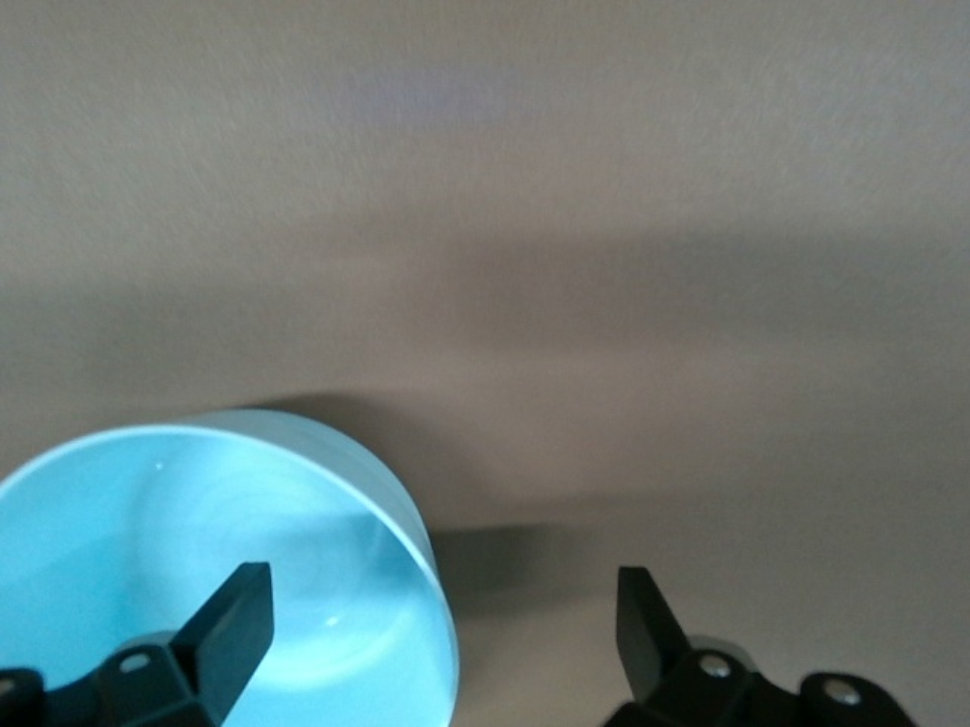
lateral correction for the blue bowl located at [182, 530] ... Left
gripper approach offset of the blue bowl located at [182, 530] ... 14 mm
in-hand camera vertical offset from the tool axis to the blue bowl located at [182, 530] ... 8 mm up
